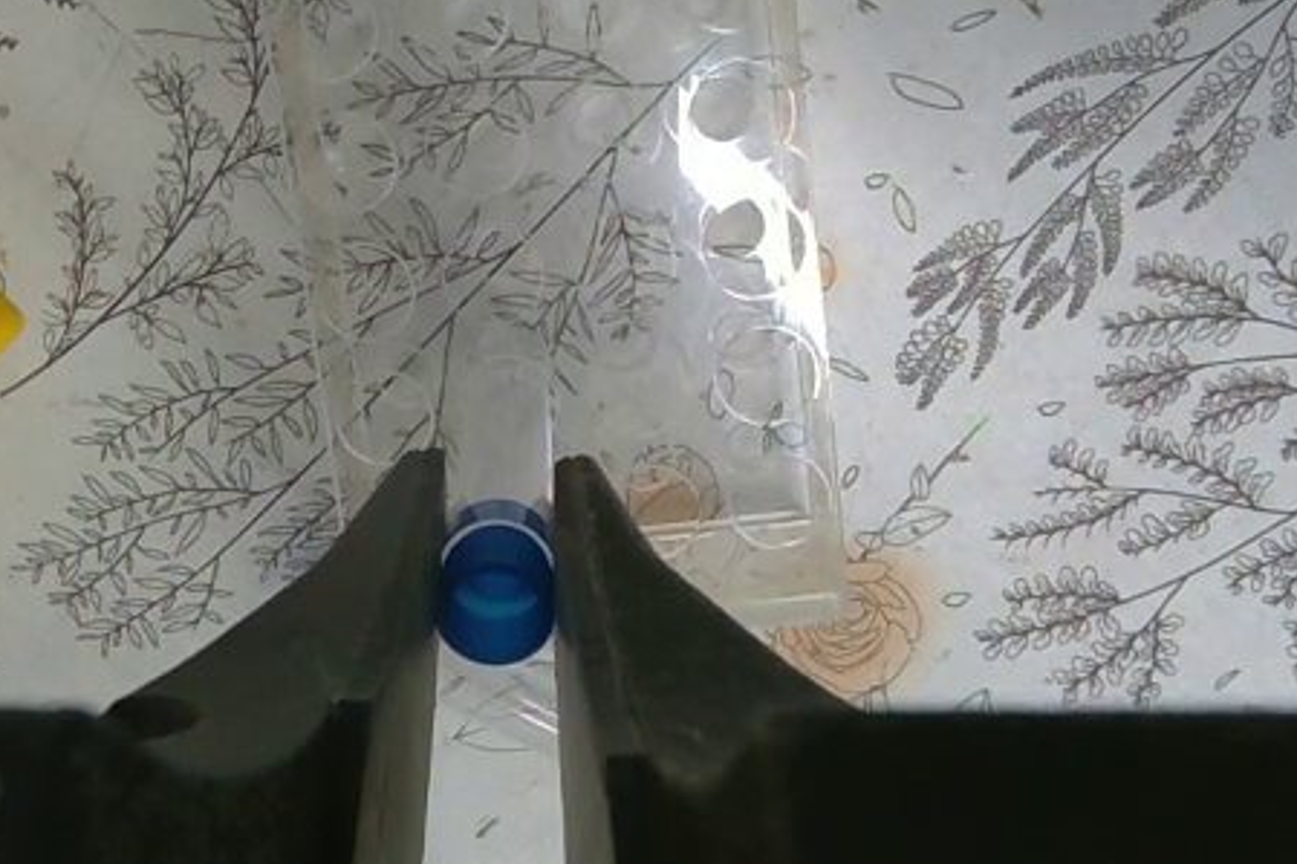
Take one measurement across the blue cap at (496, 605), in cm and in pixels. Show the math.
Actual size: about 1.8 cm
Edge pixels: (496, 501), (496, 663)
Size in pixels = 663 - 501 = 162 px
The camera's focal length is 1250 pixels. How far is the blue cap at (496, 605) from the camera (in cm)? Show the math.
Distance from the camera = focal length * actual size / size in pixels = 1250 * 1.8 / 162 = 13.9 cm
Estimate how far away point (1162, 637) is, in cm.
21.9
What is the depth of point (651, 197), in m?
0.210
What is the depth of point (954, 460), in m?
0.216
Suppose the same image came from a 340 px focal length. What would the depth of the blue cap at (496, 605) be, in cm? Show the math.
Distance from the camera = focal length * actual size / size in pixels = 340 * 1.8 / 162 = 3.8 cm
